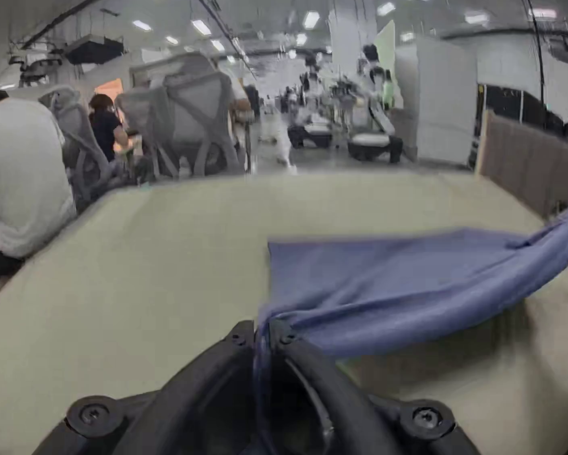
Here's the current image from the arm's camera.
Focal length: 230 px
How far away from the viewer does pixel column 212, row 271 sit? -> ~440 millimetres
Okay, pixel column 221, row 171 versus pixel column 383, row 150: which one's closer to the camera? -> Pixel column 221, row 171
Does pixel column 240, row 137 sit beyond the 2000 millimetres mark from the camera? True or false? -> False
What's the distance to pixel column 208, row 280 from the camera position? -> ~417 millimetres
